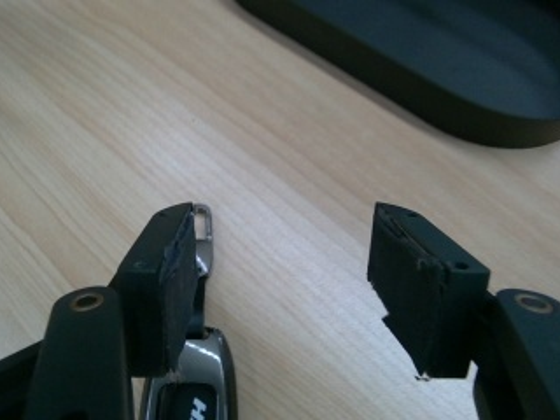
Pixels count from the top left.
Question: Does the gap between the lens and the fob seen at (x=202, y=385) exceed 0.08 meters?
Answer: yep

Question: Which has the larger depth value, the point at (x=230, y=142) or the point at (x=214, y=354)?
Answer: the point at (x=230, y=142)

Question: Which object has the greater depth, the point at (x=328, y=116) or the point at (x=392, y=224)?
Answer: the point at (x=328, y=116)

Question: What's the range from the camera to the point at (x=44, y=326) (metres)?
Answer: approx. 0.178 meters

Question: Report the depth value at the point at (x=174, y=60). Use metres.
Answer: approx. 0.254 meters

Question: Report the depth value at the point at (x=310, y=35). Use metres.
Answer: approx. 0.256 meters

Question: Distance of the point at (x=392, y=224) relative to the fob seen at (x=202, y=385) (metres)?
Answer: approx. 0.112 meters

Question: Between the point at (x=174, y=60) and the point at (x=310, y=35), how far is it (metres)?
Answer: approx. 0.094 meters

